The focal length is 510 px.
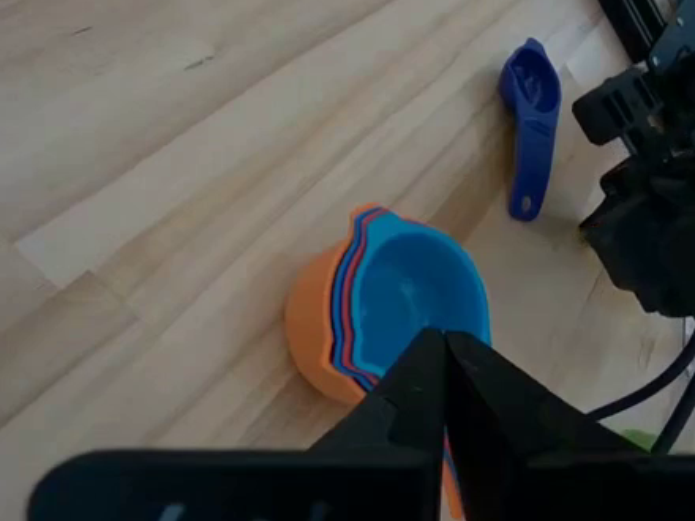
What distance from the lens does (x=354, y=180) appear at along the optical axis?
0.936ft

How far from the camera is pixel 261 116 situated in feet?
0.86

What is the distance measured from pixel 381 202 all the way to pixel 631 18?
384 millimetres

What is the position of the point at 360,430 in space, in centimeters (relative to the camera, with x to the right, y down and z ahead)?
(0.2, 2.1, 6.2)

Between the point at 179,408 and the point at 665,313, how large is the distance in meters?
0.26

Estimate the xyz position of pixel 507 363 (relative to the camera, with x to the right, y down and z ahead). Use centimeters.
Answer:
(2.6, 1.7, 8.1)

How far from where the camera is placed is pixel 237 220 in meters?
0.25

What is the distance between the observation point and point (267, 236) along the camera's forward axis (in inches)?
9.95

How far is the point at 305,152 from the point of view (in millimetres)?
272

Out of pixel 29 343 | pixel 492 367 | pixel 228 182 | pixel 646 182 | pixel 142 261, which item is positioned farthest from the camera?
pixel 646 182

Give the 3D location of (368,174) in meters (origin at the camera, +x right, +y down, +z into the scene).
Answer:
(0.013, -0.049, 0.292)

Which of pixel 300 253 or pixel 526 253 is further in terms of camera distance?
pixel 526 253

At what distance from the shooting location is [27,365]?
0.640ft

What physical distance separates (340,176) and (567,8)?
1.058 feet

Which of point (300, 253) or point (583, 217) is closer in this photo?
point (300, 253)

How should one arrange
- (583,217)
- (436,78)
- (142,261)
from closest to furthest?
(142,261)
(436,78)
(583,217)

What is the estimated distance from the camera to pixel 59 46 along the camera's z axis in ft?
0.72

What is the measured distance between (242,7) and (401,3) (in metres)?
0.12

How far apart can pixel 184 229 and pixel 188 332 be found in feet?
0.15

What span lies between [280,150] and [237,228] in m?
0.05

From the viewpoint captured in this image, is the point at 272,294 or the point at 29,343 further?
the point at 272,294

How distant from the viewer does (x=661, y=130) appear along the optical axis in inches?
12.41

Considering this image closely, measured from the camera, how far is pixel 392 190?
29.9 cm
